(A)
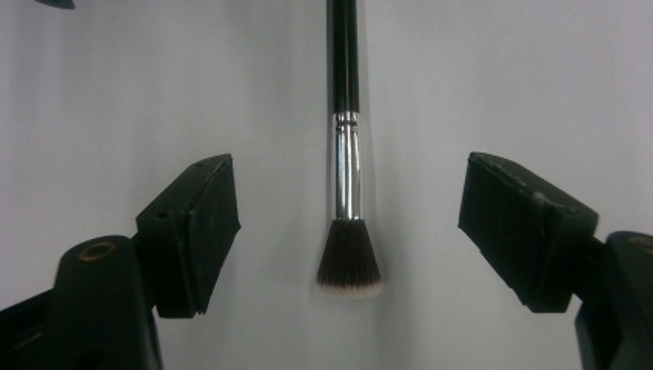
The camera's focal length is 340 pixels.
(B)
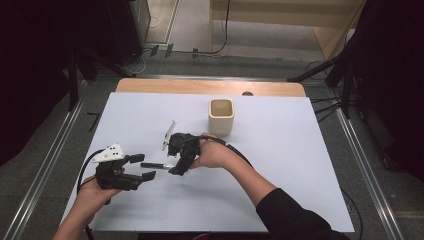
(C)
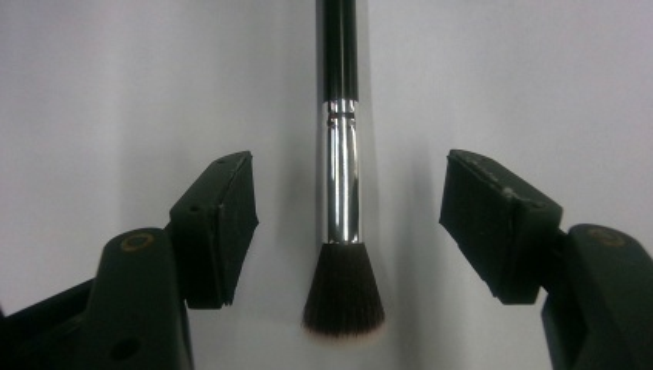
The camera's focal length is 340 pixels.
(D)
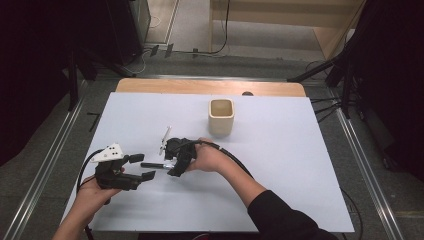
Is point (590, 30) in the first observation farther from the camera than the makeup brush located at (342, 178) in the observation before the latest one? yes
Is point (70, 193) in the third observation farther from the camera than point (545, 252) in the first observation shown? yes
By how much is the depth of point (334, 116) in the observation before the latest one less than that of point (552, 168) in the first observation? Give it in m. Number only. 0.043
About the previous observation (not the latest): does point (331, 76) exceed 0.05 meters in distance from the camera yes
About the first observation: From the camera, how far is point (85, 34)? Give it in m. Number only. 0.163
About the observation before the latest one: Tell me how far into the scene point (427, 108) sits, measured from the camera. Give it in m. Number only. 0.122
